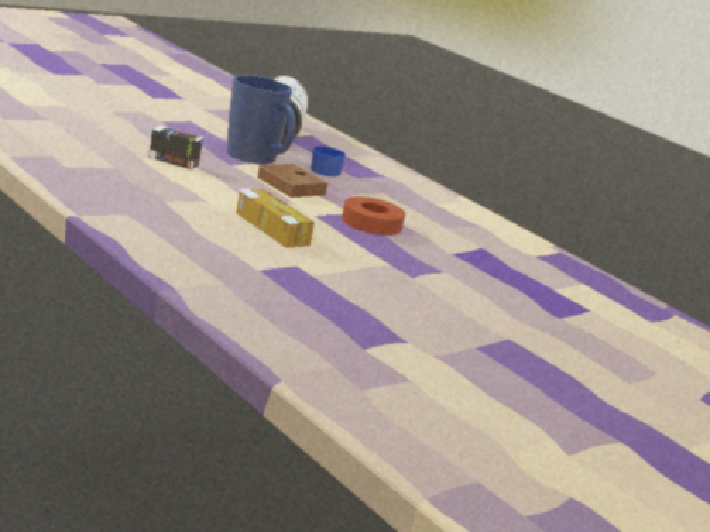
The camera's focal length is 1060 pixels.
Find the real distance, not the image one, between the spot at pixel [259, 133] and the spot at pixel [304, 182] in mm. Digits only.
107
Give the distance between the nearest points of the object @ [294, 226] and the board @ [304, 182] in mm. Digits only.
74
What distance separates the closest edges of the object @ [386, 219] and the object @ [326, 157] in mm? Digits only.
118
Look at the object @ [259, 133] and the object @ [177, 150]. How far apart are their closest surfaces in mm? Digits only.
64
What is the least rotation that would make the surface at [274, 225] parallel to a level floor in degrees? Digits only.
90
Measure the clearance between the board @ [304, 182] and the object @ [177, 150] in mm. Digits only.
68
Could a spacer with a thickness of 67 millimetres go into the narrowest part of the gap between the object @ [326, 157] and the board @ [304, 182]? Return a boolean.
False
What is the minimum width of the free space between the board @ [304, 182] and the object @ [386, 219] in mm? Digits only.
52
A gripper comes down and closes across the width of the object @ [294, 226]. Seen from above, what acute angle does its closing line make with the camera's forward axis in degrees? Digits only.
52
